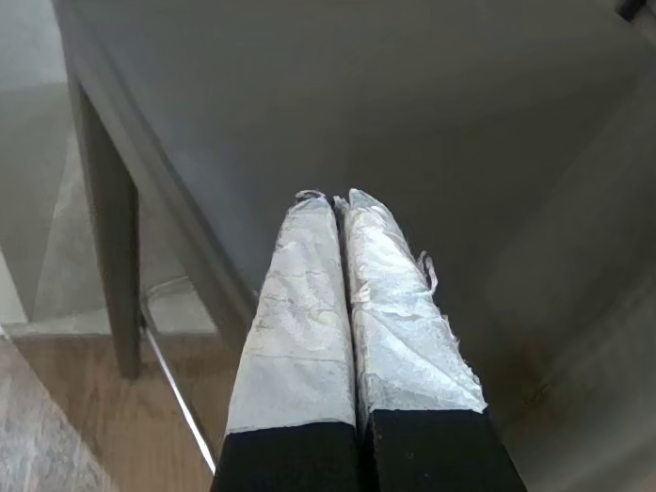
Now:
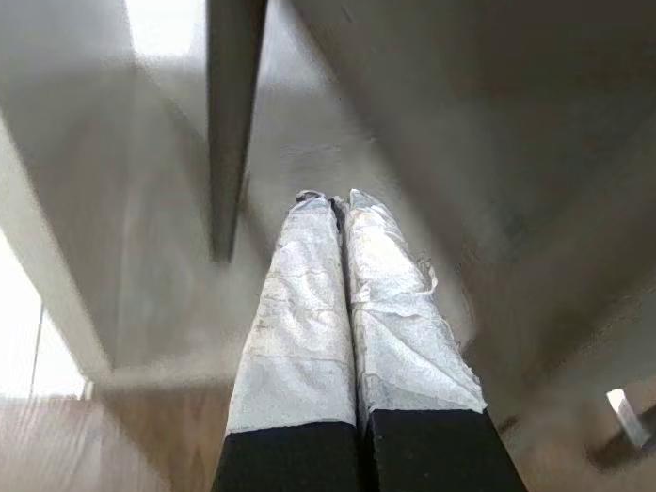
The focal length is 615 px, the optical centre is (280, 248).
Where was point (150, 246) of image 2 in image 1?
[75, 228]
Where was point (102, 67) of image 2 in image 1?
[37, 69]
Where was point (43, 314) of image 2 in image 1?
out of view
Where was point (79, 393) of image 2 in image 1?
out of view
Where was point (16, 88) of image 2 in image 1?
out of view
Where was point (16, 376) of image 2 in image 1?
out of view
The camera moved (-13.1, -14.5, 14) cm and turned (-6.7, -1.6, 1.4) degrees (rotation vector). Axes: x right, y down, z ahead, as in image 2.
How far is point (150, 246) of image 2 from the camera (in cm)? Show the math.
Match in image 1: (75, 228)
Lens distortion: small
With the camera's turn undone = (75, 228) rotated by (6.7, 1.6, -1.4) degrees = (91, 161)
Disparity in y = 161 - 246 = -85 px
Pixels from centre = 161 - 248 = -87 px
Depth = (focal length * move down - pixels from centre * move ahead) / disparity = (615 * (-14.5) - (-87) * 14) / (-85) = (-8917.5 - (-1218)) / (-85) = -7699.5 / (-85) = 90.6 cm
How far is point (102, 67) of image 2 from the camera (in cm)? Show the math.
Match in image 1: (37, 69)
Lens distortion: small
With the camera's turn undone = (37, 69) rotated by (6.7, 1.6, -1.4) degrees = (42, -4)
Disparity in y = -4 - 67 = -71 px
Pixels from centre = -4 - 248 = -252 px
Depth = (focal length * move down - pixels from centre * move ahead) / disparity = (615 * (-14.5) - (-252) * 14) / (-71) = (-8917.5 - (-3528)) / (-71) = -5389.5 / (-71) = 75.9 cm
